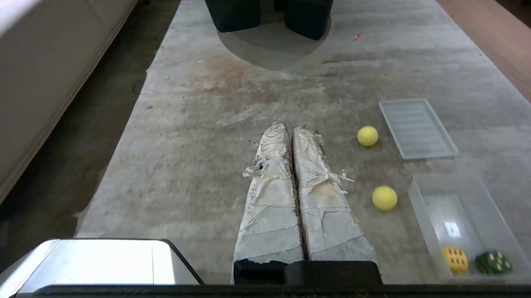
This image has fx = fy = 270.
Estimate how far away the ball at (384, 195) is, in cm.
74.5
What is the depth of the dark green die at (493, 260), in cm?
58.7
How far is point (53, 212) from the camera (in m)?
0.816
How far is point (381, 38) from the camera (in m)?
1.264
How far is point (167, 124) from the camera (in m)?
1.003
